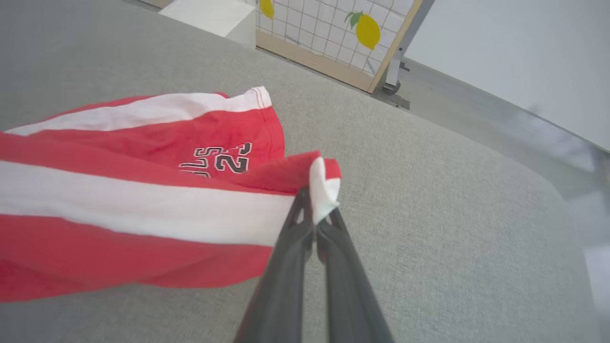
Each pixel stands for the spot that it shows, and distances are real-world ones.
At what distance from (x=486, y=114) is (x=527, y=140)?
18.2 centimetres

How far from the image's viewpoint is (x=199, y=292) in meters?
0.19

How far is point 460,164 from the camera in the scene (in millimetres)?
315

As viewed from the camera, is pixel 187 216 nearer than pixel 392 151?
Yes

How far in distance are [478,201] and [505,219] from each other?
4.1 centimetres

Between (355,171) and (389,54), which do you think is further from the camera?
(389,54)

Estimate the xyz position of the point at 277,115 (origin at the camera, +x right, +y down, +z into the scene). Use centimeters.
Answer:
(-3.3, -6.8, 28.9)

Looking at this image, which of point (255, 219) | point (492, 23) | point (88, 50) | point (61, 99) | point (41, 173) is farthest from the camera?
point (492, 23)

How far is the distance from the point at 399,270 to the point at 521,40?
91.5 cm

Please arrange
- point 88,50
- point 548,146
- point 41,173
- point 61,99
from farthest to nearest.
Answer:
1. point 548,146
2. point 88,50
3. point 61,99
4. point 41,173

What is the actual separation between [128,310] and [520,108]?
1.27 m

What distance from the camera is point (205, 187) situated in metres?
0.14

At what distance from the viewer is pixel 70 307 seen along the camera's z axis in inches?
6.76

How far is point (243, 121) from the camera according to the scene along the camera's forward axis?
0.26 m

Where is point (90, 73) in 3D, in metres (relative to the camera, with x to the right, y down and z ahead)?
(-0.250, -0.114, 0.266)

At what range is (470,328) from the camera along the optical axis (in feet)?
0.71

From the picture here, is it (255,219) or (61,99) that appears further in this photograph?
(61,99)

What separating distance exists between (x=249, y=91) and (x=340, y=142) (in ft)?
0.41

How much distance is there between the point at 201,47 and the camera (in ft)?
1.07

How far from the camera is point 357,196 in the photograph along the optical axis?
0.25 m

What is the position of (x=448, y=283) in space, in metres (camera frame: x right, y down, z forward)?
(0.142, 0.112, 0.232)

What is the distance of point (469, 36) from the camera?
757 millimetres

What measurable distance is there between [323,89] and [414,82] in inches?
30.69
